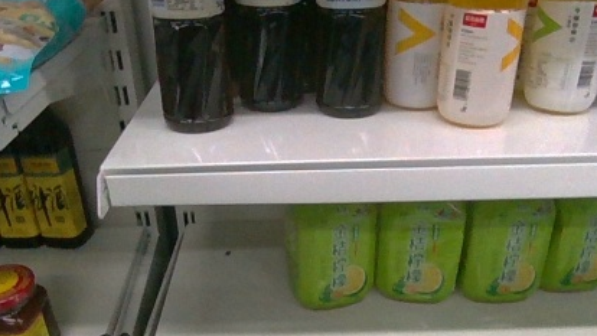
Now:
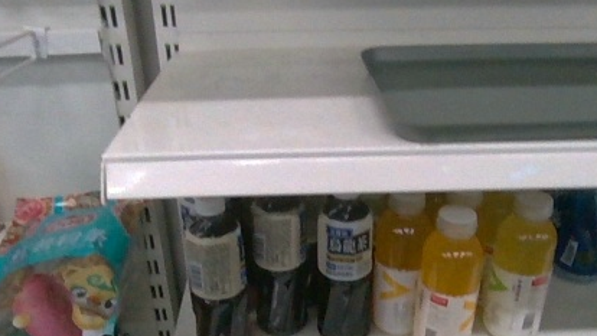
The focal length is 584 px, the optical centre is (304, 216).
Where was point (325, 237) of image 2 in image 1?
out of view
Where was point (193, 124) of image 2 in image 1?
out of view
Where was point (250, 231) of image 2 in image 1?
out of view
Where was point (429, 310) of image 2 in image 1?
[460, 40]
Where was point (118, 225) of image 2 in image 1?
out of view
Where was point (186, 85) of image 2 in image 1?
out of view
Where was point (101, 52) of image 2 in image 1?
out of view
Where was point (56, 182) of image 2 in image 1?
out of view
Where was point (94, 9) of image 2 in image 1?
out of view
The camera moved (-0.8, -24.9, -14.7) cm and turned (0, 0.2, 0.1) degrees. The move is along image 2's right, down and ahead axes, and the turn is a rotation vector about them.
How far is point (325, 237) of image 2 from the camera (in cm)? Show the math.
In image 1: out of view, so can't triangulate
Depth by eye ~ 63.1 cm
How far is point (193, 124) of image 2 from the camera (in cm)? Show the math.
In image 1: out of view, so can't triangulate
Depth by eye ~ 53.0 cm
